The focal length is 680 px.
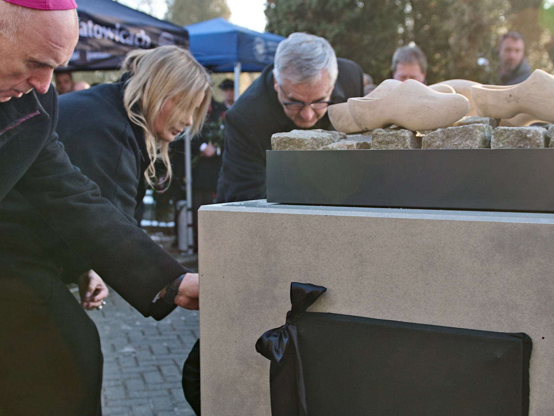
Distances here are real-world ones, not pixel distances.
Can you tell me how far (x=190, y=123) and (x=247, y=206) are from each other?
1.00m

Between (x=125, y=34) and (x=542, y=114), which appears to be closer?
(x=542, y=114)

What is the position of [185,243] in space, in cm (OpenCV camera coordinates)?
(-104, 40, 762)

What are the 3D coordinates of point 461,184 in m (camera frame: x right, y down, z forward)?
(0.34, -0.04, 1.32)

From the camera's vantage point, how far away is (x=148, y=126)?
223 cm

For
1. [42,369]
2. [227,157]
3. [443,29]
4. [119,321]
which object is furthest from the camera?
[443,29]

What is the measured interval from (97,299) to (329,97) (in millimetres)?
1311

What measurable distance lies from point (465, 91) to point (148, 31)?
14.7 feet

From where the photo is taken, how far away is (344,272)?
52.0 inches

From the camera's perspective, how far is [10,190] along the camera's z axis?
1910mm

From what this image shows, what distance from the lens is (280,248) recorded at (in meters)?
1.37

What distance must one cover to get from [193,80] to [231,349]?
1.10 metres

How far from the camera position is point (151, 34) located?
19.3 ft

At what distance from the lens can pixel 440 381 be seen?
1268 millimetres

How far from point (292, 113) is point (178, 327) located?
2.78 m

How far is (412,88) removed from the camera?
4.77ft

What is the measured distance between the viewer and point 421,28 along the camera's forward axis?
14.9 m

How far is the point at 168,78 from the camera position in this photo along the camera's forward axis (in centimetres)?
220

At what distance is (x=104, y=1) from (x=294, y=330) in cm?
520

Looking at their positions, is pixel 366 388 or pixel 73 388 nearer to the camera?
pixel 366 388

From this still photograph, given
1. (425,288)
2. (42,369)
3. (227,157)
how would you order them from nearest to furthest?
(425,288), (42,369), (227,157)

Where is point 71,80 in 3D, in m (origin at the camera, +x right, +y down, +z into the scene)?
(-2.26, -1.40, 7.26)

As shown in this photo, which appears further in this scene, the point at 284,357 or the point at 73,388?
the point at 73,388
